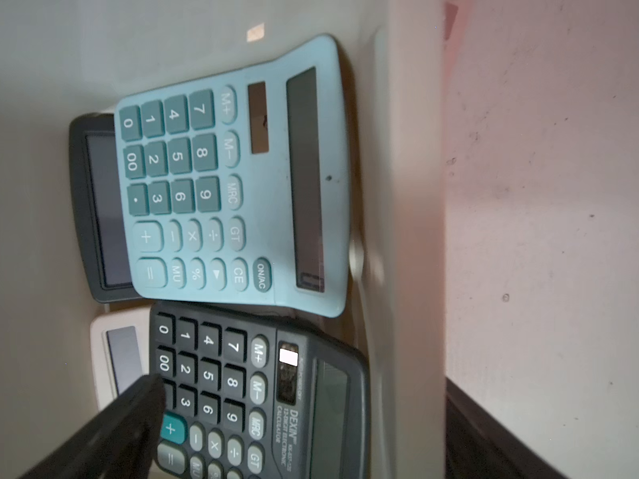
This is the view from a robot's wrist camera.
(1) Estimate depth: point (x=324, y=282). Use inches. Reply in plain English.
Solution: Point (x=324, y=282) appears at a camera distance of 5.2 in.
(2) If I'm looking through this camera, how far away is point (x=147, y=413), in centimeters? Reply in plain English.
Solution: Point (x=147, y=413) sits 8.3 cm from the camera.
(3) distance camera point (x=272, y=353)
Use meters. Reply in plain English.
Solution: The depth of point (x=272, y=353) is 0.149 m.
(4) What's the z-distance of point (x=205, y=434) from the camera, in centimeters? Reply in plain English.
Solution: Point (x=205, y=434) is at a depth of 16.9 cm.
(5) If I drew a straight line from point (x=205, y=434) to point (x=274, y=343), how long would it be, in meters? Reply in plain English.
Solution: In the real scene, point (x=205, y=434) and point (x=274, y=343) are separated by 0.082 m, point to point.
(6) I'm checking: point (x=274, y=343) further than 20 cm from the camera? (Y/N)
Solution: N
